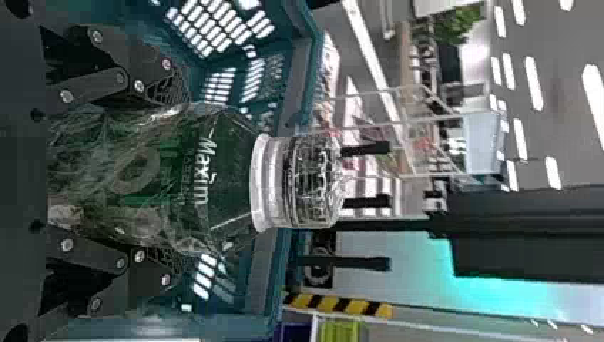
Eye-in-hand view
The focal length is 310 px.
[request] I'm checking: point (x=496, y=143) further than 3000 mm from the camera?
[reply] No
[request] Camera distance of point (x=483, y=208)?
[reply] 117.8 cm
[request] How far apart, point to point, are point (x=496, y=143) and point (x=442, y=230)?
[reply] 90.3 cm
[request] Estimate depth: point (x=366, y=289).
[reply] 195.1 cm
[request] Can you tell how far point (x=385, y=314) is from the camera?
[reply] 180.6 cm
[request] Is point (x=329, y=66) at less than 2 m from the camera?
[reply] No
